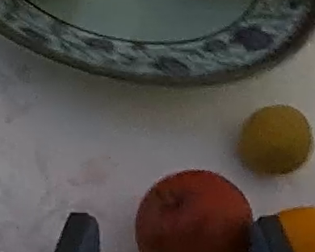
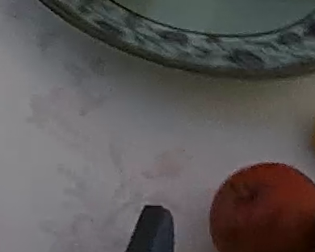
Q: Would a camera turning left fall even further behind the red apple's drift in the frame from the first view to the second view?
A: yes
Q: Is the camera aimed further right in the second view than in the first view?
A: no
